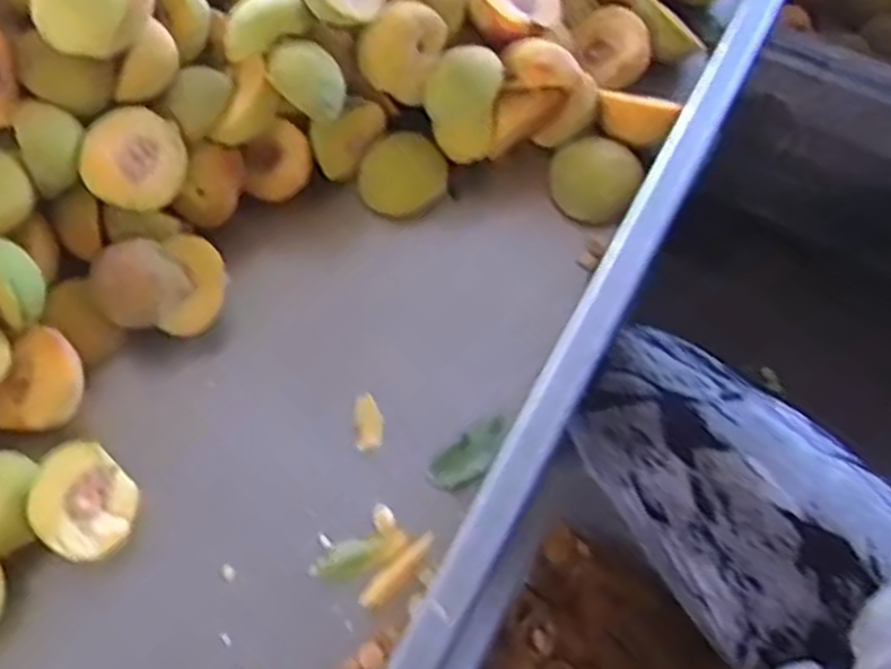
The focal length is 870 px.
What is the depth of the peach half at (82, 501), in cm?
48.4
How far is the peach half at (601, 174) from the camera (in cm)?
59.6
